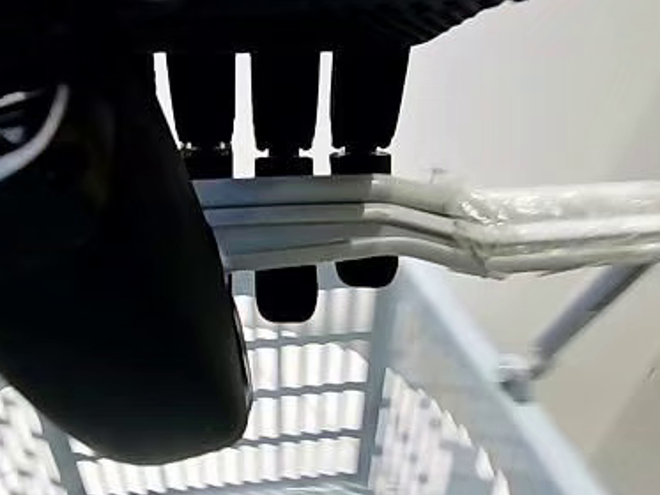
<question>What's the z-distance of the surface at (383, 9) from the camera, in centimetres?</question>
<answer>roughly 6.9 cm</answer>
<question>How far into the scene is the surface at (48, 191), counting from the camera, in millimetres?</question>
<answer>roughly 48 mm</answer>
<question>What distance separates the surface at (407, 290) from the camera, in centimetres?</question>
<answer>roughly 31.4 cm</answer>
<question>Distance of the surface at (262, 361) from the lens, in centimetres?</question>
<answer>roughly 33.3 cm</answer>
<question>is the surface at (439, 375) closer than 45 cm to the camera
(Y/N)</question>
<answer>Y</answer>
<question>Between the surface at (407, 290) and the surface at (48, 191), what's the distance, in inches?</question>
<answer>roughly 10.9 in</answer>
